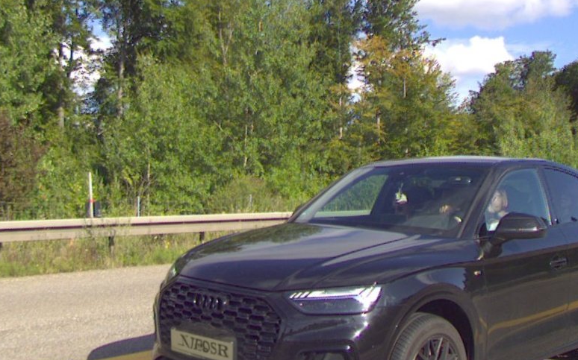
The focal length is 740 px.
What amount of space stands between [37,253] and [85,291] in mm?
2408

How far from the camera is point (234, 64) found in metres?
29.6

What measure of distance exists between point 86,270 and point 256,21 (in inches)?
766

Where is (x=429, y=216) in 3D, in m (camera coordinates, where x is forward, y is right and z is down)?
(6.03, 1.10, 0.28)

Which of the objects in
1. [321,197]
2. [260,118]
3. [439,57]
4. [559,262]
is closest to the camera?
[559,262]

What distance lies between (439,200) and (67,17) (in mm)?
55860

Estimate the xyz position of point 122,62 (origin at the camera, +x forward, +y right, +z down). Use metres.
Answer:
(58.80, -13.47, -9.15)

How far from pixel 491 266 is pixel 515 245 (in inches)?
13.5

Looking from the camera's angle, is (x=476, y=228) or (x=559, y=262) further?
(x=559, y=262)

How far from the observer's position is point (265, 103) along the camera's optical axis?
92.3 ft

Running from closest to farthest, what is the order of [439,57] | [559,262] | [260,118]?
[559,262], [260,118], [439,57]

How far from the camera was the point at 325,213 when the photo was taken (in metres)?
5.91

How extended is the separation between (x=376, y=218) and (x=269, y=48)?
2250 centimetres

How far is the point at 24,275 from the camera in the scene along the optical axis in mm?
9993

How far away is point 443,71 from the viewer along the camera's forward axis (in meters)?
70.5

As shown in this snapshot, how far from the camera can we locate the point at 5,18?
21869 mm

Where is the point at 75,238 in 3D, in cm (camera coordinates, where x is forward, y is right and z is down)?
(1203, -356, 93)

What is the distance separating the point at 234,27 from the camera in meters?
28.5

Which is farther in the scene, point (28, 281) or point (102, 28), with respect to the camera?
point (102, 28)

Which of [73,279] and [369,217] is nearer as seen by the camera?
[369,217]

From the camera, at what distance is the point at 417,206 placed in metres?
6.25

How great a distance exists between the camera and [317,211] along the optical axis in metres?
5.89

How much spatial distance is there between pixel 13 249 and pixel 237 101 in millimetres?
20132
